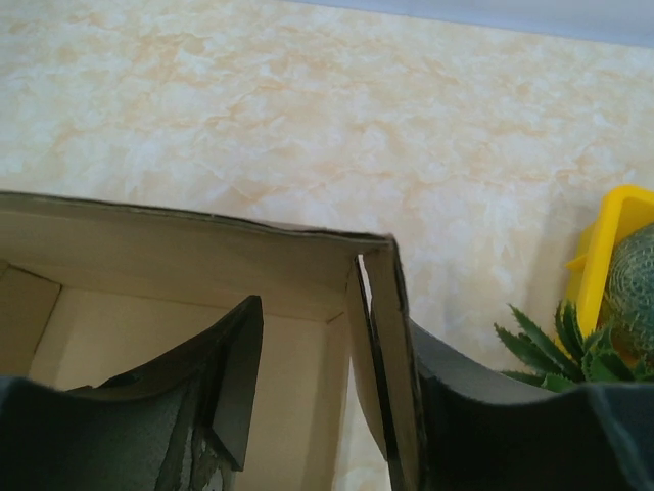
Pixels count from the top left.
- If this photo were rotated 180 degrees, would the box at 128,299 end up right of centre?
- yes
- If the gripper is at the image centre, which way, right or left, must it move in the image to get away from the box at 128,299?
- right
